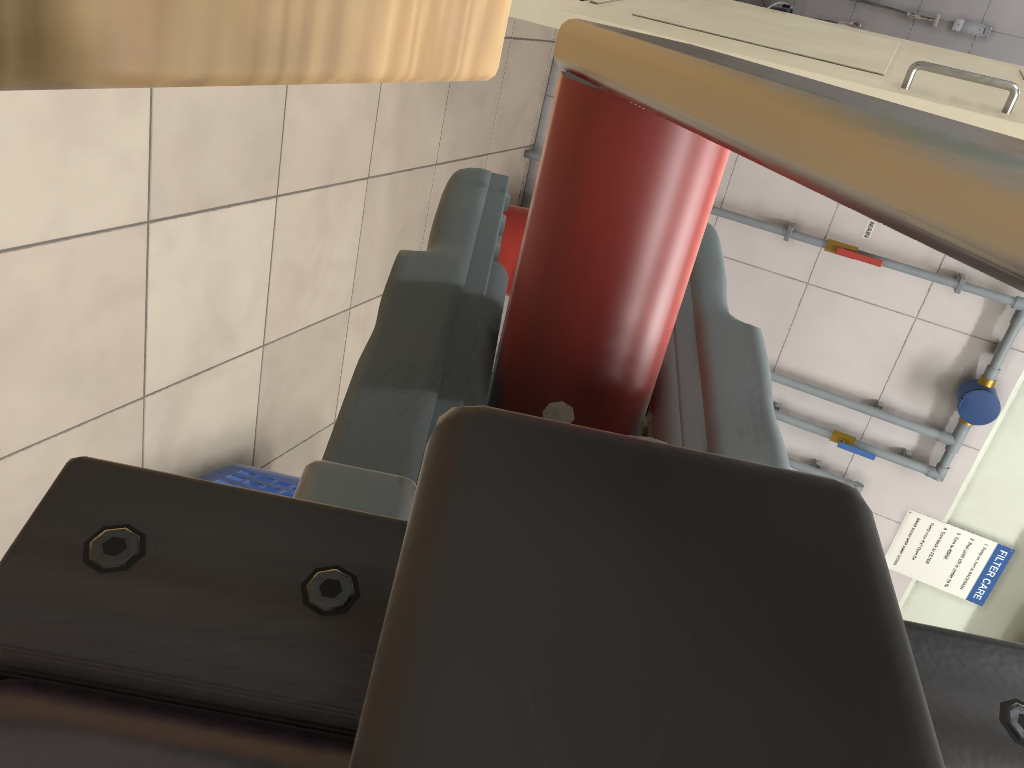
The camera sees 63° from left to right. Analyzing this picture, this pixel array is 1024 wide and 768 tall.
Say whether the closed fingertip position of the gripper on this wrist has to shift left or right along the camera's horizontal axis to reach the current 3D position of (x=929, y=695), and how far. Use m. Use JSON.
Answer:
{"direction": "right", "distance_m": 0.026}

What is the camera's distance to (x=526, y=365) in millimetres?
105

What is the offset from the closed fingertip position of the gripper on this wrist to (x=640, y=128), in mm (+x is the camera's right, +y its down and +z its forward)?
(3, -4, -66)

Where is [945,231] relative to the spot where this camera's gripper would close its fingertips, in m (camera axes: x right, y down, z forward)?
(0.012, 0.016, -0.112)

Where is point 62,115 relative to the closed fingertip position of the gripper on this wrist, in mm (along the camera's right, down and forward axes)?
(-577, -314, 891)

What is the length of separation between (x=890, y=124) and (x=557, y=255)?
5.2 centimetres

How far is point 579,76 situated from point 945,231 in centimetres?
6.0

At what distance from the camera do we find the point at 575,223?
0.096 m

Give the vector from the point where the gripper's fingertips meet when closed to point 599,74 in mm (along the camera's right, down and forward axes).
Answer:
(-2, -9, -68)

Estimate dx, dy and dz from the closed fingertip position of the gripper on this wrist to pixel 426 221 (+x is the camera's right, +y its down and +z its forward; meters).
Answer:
(-0.225, -0.382, 1.921)

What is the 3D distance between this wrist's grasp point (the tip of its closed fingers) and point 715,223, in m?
2.373

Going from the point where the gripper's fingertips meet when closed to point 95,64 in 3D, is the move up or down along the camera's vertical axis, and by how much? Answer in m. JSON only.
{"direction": "up", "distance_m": 0.030}

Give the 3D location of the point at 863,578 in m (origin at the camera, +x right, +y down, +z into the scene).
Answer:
(0.022, 0.012, 0.052)

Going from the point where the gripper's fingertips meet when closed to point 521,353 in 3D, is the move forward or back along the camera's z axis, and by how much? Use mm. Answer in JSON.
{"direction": "back", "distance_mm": 51}

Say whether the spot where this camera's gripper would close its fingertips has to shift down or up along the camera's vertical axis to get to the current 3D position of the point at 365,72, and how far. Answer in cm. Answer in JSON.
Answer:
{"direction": "up", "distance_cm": 5.5}

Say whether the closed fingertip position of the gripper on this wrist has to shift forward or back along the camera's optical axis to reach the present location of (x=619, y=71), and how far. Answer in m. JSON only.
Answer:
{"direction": "back", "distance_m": 0.073}

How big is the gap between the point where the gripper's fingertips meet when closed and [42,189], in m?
1.112

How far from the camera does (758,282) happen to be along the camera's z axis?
2418mm

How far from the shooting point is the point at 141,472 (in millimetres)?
74
